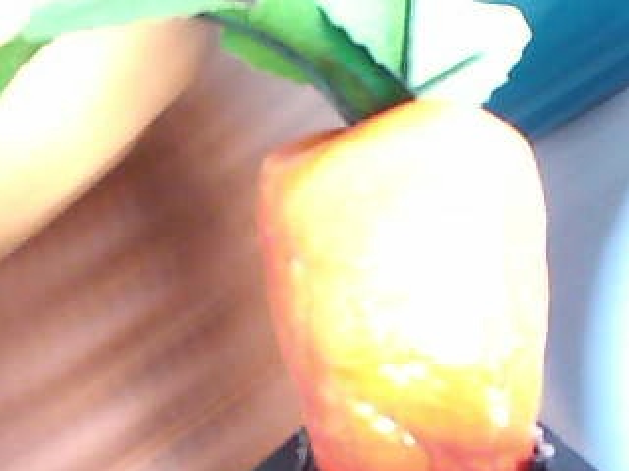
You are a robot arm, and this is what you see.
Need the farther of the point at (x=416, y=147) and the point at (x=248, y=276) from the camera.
point at (x=248, y=276)

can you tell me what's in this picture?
a close, overexposed view of a shiny orange carrot-like item with green leaves, over a brown streaky surface with a pale yellowish shape on the left and blue things on the right.

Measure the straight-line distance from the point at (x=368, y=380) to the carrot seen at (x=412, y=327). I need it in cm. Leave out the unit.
0.8

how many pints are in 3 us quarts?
6 pints

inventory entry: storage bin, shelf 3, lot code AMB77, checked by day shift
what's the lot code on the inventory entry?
AMB77

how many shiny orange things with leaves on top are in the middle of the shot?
just one

